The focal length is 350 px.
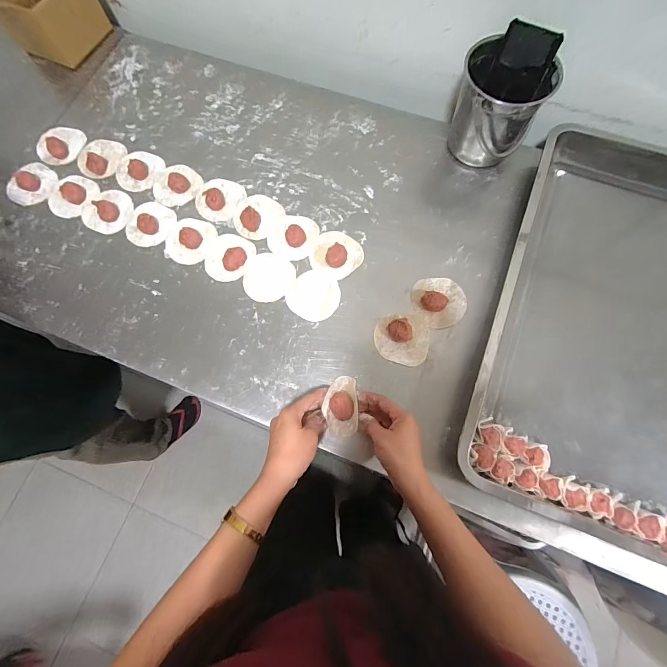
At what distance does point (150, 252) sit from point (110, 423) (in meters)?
0.51

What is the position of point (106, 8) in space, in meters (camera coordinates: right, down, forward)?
(-0.462, -0.663, 0.715)

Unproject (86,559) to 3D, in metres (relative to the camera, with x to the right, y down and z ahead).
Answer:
(-0.827, 0.757, 1.177)

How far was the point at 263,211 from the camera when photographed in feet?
1.95

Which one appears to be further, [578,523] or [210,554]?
[578,523]

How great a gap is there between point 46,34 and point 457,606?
1070 millimetres

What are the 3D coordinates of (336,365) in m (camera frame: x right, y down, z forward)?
(0.004, 0.048, 0.521)

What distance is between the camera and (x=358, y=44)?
606mm

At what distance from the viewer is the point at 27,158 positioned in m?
0.62

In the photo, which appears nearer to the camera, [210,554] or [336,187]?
[210,554]

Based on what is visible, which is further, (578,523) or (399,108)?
(399,108)

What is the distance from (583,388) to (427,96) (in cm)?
55.4

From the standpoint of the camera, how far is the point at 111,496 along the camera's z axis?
3.953 ft

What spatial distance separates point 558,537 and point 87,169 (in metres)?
0.92

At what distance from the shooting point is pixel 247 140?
0.64 metres

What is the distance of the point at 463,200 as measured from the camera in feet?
1.95

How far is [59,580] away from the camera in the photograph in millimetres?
1179

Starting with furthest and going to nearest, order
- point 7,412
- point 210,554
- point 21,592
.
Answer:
point 21,592 > point 7,412 > point 210,554

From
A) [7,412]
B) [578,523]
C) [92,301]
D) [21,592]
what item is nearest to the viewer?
[578,523]

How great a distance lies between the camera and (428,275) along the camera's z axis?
556mm

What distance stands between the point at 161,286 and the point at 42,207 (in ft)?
0.88

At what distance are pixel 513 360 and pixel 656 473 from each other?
0.758 feet

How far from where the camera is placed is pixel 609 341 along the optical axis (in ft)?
1.69
